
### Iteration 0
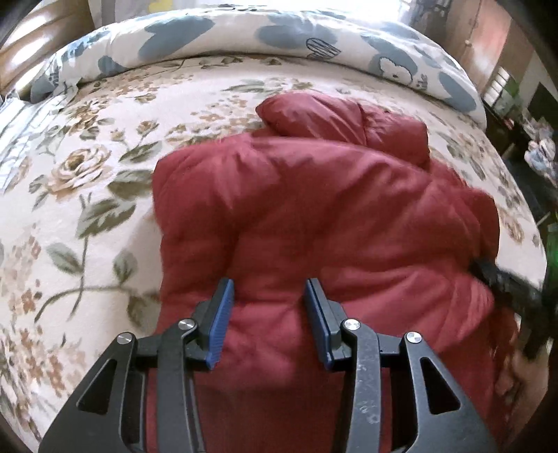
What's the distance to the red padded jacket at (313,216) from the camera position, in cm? 12.3
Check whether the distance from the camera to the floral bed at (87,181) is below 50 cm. yes
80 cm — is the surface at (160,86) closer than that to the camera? yes
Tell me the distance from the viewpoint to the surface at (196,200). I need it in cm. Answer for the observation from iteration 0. 12.1
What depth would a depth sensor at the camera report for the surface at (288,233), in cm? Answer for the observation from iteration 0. 12.4

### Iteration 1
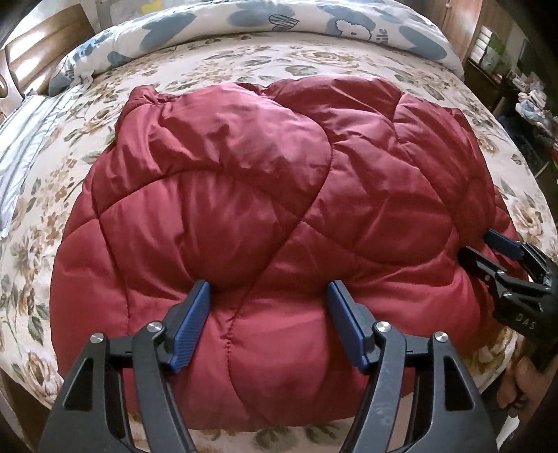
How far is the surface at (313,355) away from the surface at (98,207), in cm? 16.2
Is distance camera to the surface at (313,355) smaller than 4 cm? no
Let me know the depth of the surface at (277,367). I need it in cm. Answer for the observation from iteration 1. 8.6

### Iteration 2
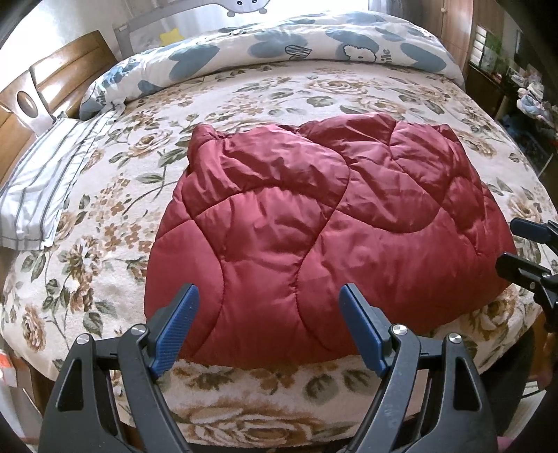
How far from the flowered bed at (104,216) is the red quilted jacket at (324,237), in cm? 44.5
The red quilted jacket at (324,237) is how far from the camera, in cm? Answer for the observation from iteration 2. 18.2
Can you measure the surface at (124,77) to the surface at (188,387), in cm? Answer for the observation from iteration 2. 113.4
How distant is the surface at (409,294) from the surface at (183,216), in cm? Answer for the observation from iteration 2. 22.2
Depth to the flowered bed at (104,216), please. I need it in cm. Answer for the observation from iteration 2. 36.7
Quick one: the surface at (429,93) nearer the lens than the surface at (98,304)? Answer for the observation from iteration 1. no
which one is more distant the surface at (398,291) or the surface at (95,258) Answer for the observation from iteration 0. surface at (95,258)
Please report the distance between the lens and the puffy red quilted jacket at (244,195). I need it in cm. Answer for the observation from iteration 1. 11.6
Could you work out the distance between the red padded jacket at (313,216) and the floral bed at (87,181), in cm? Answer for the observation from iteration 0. 29.6
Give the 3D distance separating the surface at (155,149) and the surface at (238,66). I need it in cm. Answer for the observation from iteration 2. 52.1
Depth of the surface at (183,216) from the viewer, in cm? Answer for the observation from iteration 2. 20.9
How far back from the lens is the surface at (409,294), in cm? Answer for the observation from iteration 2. 14.1
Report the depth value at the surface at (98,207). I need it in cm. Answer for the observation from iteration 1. 11.6
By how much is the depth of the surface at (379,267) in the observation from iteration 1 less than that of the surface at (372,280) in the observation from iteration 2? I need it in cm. 4.1
